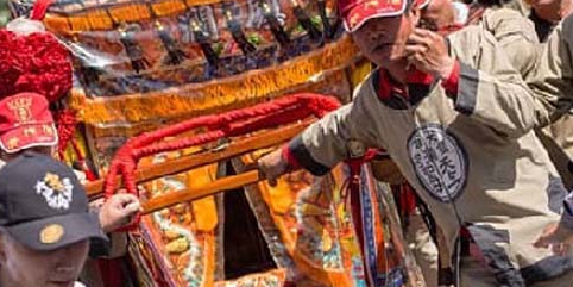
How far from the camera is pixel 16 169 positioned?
4.45 m

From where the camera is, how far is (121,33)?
734 centimetres

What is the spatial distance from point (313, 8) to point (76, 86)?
94 centimetres

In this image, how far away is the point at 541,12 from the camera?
25.8ft

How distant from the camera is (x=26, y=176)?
440cm

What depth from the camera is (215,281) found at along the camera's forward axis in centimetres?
720

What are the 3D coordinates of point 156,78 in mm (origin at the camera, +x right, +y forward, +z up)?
(-490, 7409, 246)

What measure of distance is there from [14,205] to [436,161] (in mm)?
2347

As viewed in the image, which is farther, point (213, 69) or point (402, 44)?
point (213, 69)

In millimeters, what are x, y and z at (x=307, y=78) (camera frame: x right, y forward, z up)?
(78, 7315, 244)

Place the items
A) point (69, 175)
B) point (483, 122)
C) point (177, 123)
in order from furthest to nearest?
point (177, 123), point (483, 122), point (69, 175)

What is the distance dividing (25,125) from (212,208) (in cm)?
77

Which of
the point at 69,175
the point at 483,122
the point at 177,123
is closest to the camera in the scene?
the point at 69,175

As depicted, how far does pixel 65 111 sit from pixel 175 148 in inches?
25.3

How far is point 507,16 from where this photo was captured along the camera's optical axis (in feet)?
24.0

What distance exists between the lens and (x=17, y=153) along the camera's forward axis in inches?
273

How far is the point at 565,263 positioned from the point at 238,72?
153cm

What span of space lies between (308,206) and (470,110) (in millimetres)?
1196

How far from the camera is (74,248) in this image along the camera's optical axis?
4282mm

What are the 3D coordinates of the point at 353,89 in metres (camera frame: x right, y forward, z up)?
(0.25, 7.38, 0.20)

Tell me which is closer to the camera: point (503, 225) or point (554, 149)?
point (503, 225)

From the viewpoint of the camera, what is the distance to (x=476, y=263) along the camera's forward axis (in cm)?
652

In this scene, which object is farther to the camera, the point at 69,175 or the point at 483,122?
the point at 483,122
